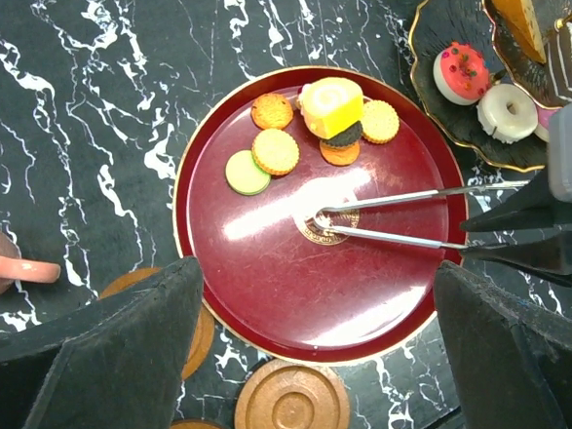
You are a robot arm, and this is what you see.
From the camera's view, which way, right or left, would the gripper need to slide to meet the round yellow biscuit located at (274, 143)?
left

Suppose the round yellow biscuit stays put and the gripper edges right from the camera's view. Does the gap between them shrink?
no

